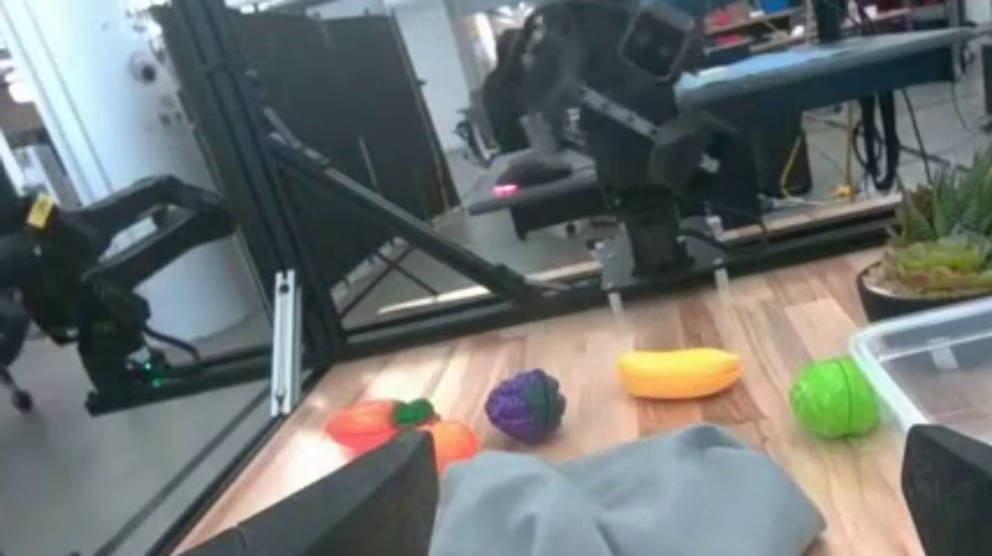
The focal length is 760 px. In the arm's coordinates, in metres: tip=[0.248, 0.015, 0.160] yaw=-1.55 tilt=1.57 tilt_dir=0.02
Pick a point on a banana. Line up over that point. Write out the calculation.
Banana: pixel (661, 376)
Spot straight below the gripper: below the picture
Gap right in the picture ≈ 0.002 m
Gap up in the picture ≈ 0.388 m
Picture right, in the arm's axes = (cos(yaw), sin(yaw)) = (cos(-1.55), sin(-1.55)) = (0.021, -1.000)
Picture up, in the arm's axes = (-sin(yaw), cos(yaw)) = (1.000, 0.021)
Move = gap right · picture right + gap up · picture up = 0.002 · (0.021, -1.000) + 0.388 · (1.000, 0.021) = (0.388, 0.006) m
New position = tip + move = (0.248, 0.015) + (0.388, 0.006) = (0.636, 0.021) m
Distance to move = √(0.388² + 0.006²) = 0.388 m
Lined up already (within 0.02 m)? 0.388 ≥ 0.02, so no
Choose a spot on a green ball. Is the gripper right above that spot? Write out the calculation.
Green ball: pixel (833, 399)
Spot straight below the gripper: below the picture
Gap right in the picture ≈ 0.096 m
Gap up in the picture ≈ 0.291 m
Picture right, in the arm's axes = (cos(yaw), sin(yaw)) = (cos(-1.55), sin(-1.55)) = (0.021, -1.000)
Picture up, in the arm's axes = (-sin(yaw), cos(yaw)) = (1.000, 0.021)
Move = gap right · picture right + gap up · picture up = 0.096 · (0.021, -1.000) + 0.291 · (1.000, 0.021) = (0.293, -0.090) m
New position = tip + move = (0.248, 0.015) + (0.293, -0.090) = (0.541, -0.075) m
Distance to move = √(0.293² + (-0.090)²) = 0.307 m
Lined up (within 0.02 m)? 0.307 ≥ 0.02, so no
